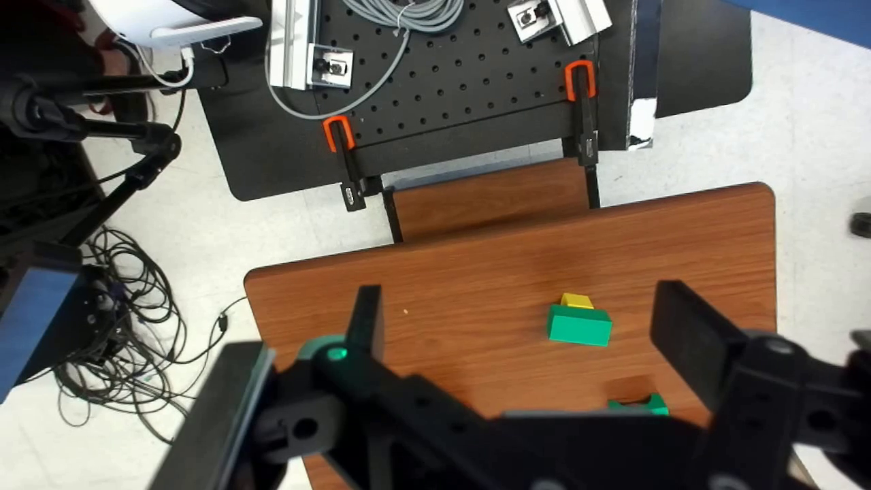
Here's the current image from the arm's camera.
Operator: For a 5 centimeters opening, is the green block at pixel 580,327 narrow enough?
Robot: Yes.
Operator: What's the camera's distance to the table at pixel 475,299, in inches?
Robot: Around 23.1 inches.
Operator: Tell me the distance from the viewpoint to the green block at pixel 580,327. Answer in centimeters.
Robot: Around 52.0 centimeters.
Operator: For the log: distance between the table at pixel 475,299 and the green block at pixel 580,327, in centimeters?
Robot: Around 12.5 centimeters.
